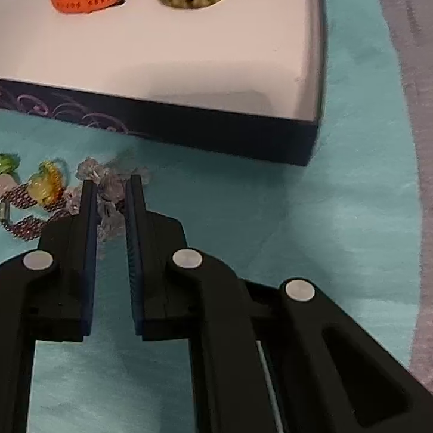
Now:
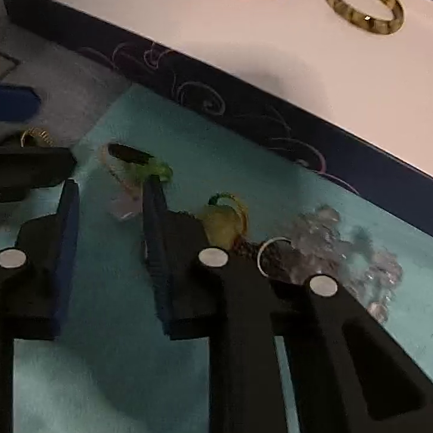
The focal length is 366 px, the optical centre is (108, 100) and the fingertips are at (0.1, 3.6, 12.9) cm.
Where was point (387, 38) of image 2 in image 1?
[213, 7]
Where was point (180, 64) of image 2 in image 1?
[12, 87]
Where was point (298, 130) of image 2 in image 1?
[101, 107]
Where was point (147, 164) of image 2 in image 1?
out of view
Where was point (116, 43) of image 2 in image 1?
out of view
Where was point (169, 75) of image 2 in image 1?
[9, 96]
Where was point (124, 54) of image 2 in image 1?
out of view
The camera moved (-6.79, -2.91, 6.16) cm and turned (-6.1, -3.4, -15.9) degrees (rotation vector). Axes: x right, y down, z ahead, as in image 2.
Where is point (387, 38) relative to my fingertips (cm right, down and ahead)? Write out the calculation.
In image 1: (213, 7)
Lens distortion: too large to triangulate
Estimated depth ≈ 18.2 cm
Right of the camera ≈ 17.9 cm
Down from the camera ≈ -4.0 cm
From the fingertips = (right, down, depth) − fingertips = (17.9, -4.0, 18.2) − (0.1, 3.6, 12.9) = (17.8, -7.6, 5.3) cm
Between the fingers? no
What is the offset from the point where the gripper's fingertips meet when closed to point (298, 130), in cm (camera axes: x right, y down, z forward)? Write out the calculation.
In image 1: (101, 107)
Lens distortion: too large to triangulate
Estimated depth ≈ 12.3 cm
Right of the camera ≈ 7.1 cm
Down from the camera ≈ 1.1 cm
From the fingertips = (right, down, depth) − fingertips = (7.1, 1.1, 12.3) − (0.1, 3.6, 12.9) = (7.0, -2.5, -0.6) cm
Between the fingers? no
